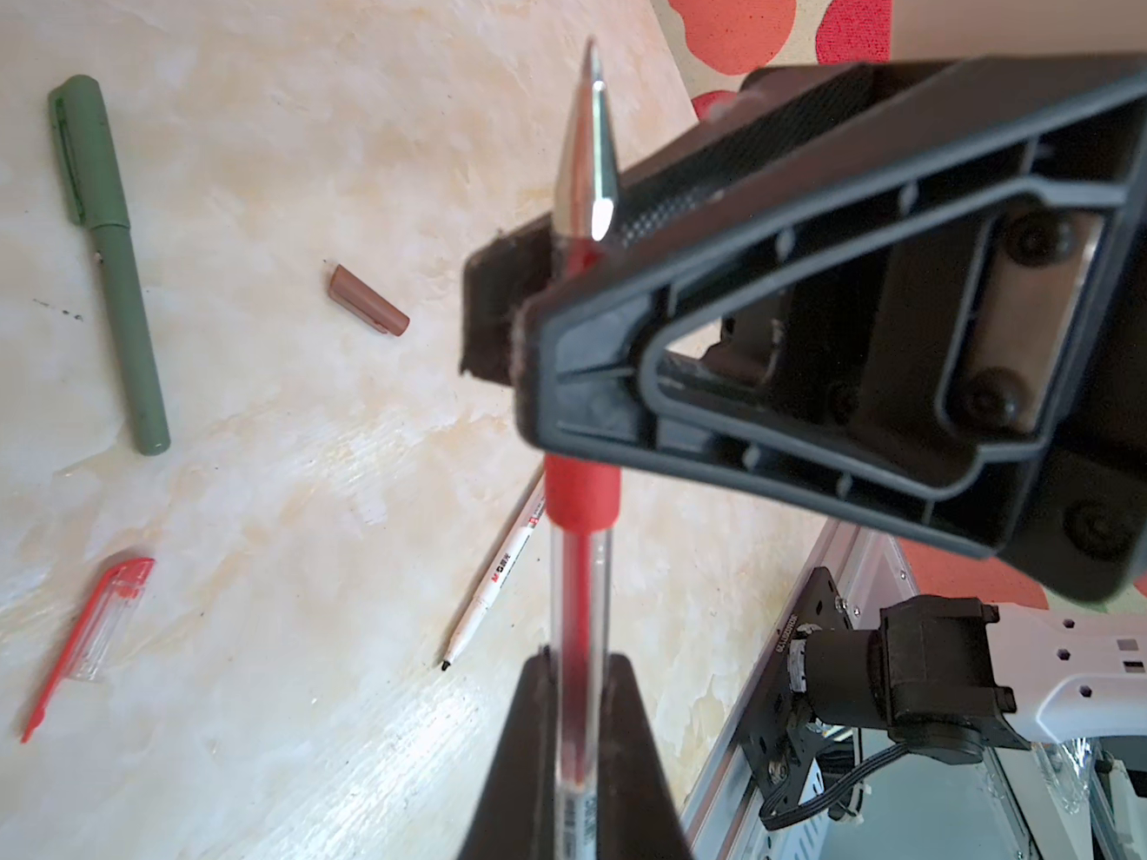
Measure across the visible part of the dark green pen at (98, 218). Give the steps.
True span ≈ 13.7 cm
Edge pixels: (71, 77), (145, 455)
Span in pixels = √((145 − 71)² + (455 − 77)²) = 385 px
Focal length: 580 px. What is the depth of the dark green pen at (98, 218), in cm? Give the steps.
Depth = focal length × true span ÷ span in pixels = 580 × 13.7 ÷ 385 = 20.6 cm
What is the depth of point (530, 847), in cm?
6.0
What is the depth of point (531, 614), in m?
0.309
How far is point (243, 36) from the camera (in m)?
0.289
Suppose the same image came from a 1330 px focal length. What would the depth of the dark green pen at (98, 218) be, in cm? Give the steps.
Depth = focal length × true span ÷ span in pixels = 1330 × 13.7 ÷ 385 = 47.3 cm
